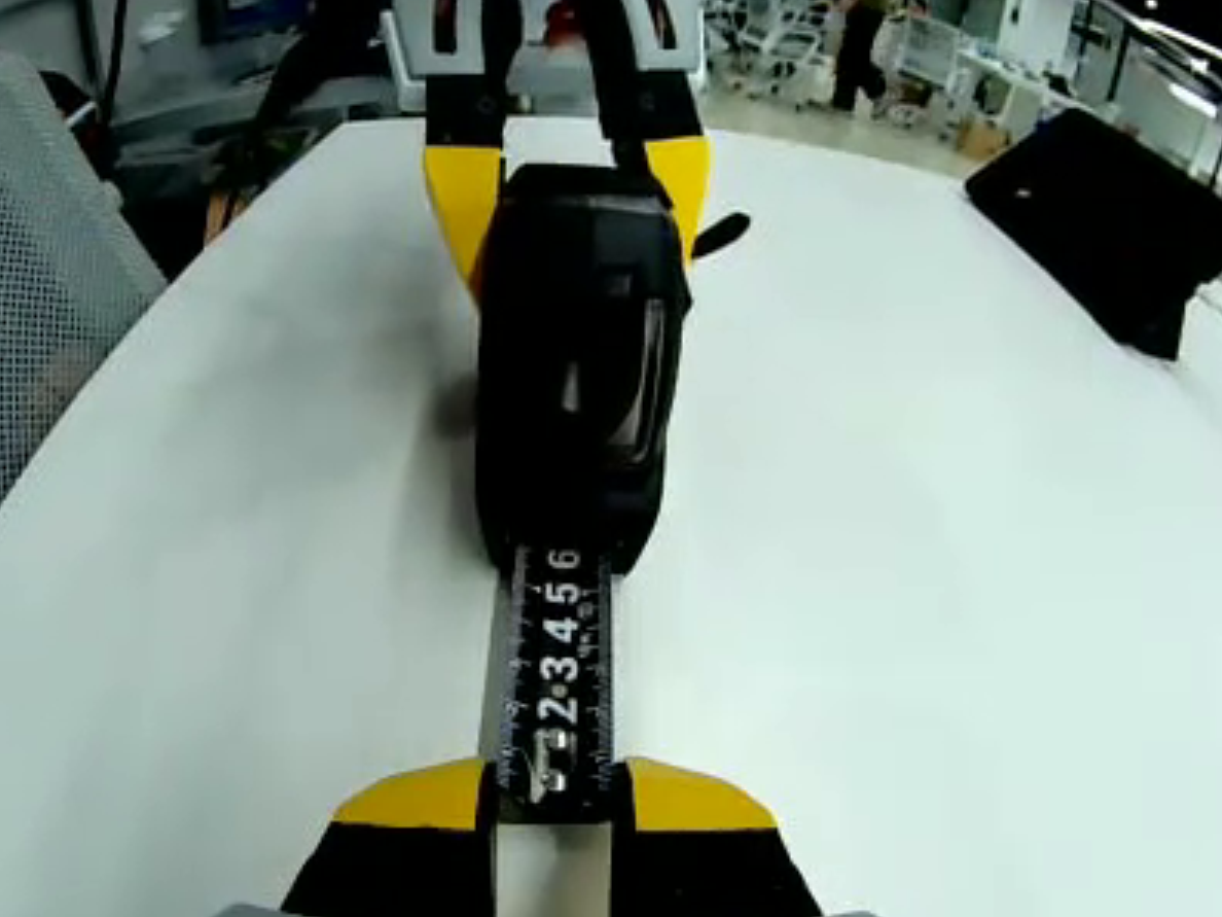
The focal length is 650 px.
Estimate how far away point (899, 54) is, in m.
3.30
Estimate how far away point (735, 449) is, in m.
0.21
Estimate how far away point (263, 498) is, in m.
0.19
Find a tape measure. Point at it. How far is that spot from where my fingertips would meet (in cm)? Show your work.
Where the fingertips would meet: at (576, 736), depth ≈ 12.5 cm
Tape measure: at (553, 767), depth ≈ 11.7 cm
Ahead = object depth - fingertip depth = 11.7 - 12.5 = -0.8 cm
Right of the fingertips ≈ -0.5 cm
Down from the fingertips ≈ 0.3 cm
Total distance = √(ahead² + right² + down²) = √((-0.8)² + (-0.5)² + 0.3²) = 1.0 cm
